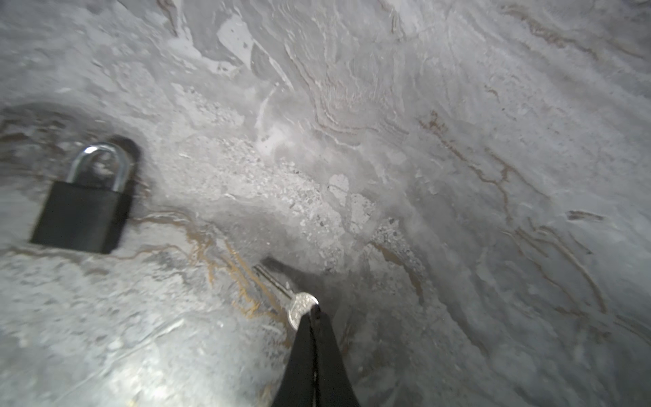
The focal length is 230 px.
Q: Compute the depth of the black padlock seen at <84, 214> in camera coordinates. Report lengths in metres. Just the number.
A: 0.105
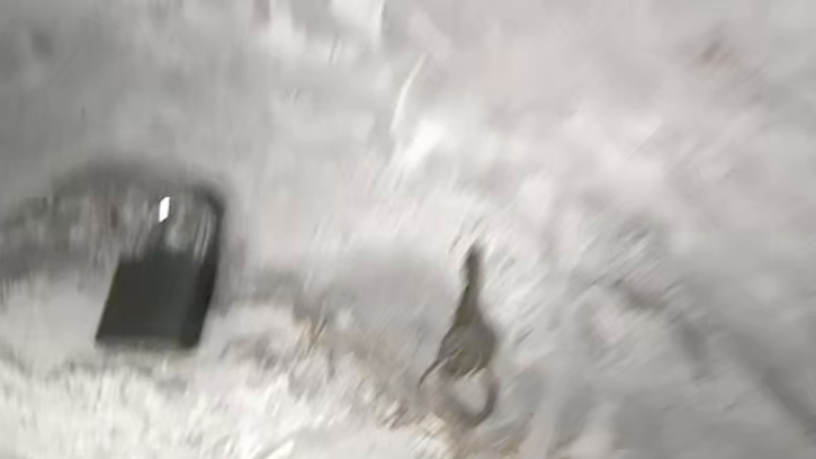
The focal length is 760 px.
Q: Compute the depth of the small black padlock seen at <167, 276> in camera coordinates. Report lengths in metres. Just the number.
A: 0.245
